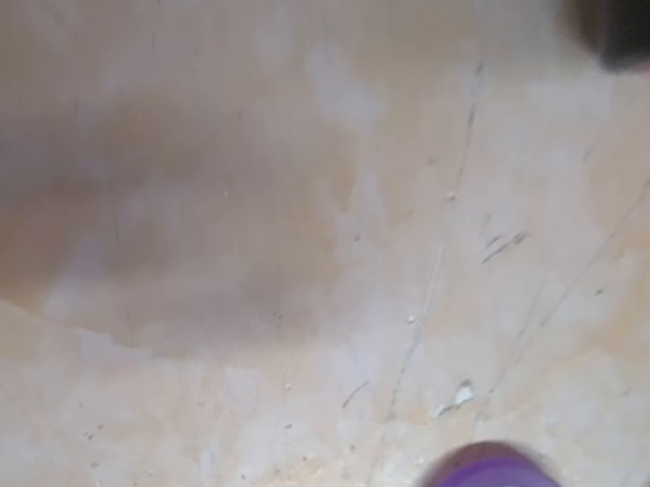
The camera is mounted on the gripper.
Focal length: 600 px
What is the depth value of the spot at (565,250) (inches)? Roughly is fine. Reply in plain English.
The camera is 8 inches from the spot at (565,250).
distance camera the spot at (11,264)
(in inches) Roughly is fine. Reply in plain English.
6 inches from the camera.
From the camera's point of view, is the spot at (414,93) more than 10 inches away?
No.
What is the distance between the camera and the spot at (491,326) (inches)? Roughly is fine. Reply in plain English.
Depth: 7 inches.
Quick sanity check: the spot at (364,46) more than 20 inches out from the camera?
No.
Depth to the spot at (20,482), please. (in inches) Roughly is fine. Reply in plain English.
Close to 6 inches.
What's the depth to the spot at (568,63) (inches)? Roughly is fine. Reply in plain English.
7 inches.
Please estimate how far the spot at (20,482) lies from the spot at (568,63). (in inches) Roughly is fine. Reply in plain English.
Around 8 inches.
